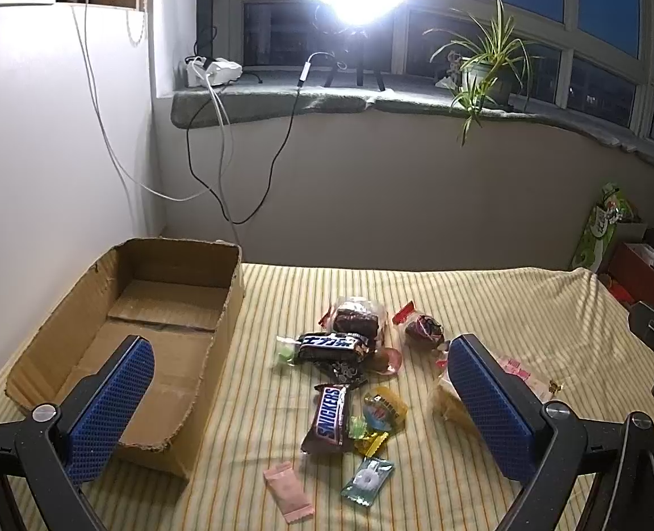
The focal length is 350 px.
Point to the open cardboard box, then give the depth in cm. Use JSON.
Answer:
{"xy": [172, 307], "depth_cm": 37.8}

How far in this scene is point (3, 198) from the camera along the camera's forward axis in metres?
0.270

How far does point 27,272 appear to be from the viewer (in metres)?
0.326

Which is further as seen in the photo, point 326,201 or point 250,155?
point 326,201

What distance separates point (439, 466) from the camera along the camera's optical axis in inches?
9.77

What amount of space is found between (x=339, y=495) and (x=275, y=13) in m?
1.515

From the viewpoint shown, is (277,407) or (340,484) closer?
(340,484)

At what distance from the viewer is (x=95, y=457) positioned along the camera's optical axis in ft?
0.209

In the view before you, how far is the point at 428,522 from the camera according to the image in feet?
0.675

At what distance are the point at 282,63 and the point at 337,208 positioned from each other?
87.0 cm

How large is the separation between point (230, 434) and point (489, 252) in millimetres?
812

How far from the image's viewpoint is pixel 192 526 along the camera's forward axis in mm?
188

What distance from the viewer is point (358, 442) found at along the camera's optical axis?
0.863ft

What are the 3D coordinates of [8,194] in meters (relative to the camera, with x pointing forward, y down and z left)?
(0.277, -0.074, 0.373)

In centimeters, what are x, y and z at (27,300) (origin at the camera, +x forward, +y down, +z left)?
(32.5, 5.5, 37.9)

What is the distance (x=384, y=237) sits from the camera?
831 millimetres

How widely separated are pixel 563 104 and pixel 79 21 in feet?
6.134

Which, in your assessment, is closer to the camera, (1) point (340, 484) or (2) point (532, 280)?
(1) point (340, 484)
